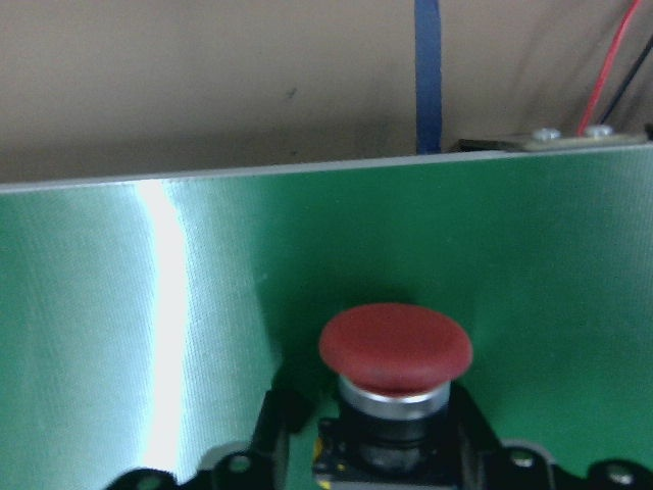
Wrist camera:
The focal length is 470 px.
(1) Estimate, in the real 3D scene, the distance from the spot at [503, 50] to the red-capped button located at [396, 347]. No need to be exact. If something is missing from the image, reply None.
Solution: 136 mm or so.
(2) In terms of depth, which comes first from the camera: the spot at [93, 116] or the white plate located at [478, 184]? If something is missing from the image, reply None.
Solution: None
(3) The spot at [553, 90] or the spot at [338, 349], farther from camera?
Solution: The spot at [553, 90], I'd say.
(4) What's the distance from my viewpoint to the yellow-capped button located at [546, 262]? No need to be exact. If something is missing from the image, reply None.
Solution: None
